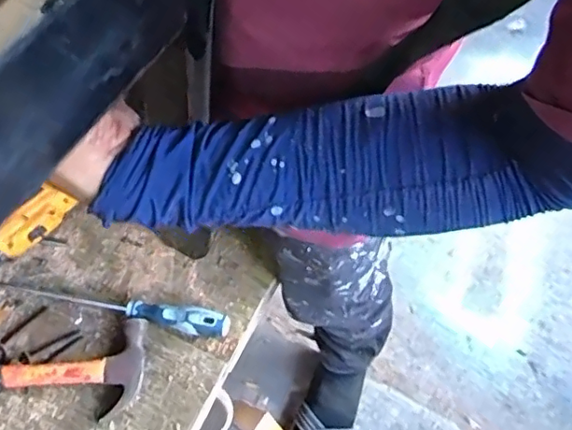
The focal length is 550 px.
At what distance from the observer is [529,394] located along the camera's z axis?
4.141 ft

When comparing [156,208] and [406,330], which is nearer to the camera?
[156,208]

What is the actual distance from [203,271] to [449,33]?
0.410 m

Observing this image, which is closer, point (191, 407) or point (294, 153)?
point (294, 153)

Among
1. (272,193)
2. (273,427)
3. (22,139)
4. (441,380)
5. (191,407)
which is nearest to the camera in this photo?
(22,139)

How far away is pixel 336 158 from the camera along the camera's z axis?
30.7cm

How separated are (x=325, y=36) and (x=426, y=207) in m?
0.119

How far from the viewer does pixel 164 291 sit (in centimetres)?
61.2

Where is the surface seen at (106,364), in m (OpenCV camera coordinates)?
(-0.182, 0.152, 0.559)

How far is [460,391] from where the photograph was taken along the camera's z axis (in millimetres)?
1215

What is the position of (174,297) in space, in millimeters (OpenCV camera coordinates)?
(-123, 92, 611)

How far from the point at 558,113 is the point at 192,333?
0.430 metres

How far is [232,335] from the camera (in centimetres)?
59.5

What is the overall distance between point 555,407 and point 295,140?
1.210 m

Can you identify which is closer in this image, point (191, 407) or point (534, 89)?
point (534, 89)

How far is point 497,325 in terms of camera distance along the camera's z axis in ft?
4.281

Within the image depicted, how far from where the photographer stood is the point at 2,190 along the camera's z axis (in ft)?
0.796

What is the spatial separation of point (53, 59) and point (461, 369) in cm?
119.9

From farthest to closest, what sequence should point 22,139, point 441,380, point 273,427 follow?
point 441,380
point 273,427
point 22,139

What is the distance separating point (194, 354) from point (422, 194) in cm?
37.0

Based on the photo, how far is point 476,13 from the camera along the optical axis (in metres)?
0.281

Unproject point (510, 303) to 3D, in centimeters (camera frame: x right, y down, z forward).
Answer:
(54.7, 21.5, 134.0)

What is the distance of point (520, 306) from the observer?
1.338 m
